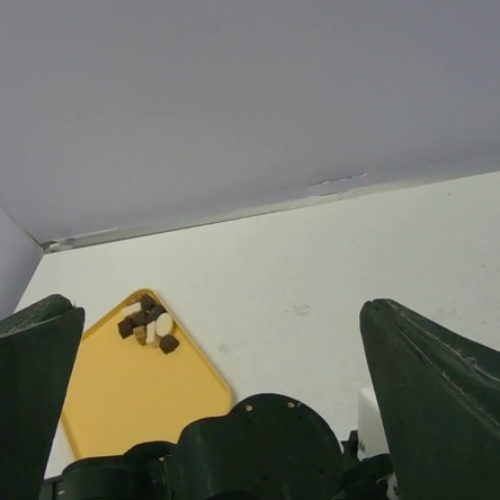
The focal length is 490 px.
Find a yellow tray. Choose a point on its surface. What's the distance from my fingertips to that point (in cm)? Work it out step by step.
Where the fingertips would meet: at (218, 305), depth ≈ 14.9 cm
Yellow tray: at (141, 391), depth ≈ 69.5 cm
Ahead = object depth − fingertip depth = 69.5 − 14.9 = 54.6 cm
Right of the fingertips ≈ -12.1 cm
Down from the fingertips ≈ 19.0 cm
Straight-line distance = √(ahead² + right² + down²) = √(54.6² + (-12.1)² + 19.0²) = 59.1 cm
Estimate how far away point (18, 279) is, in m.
1.040
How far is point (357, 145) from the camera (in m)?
0.754
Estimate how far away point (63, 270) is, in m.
0.988
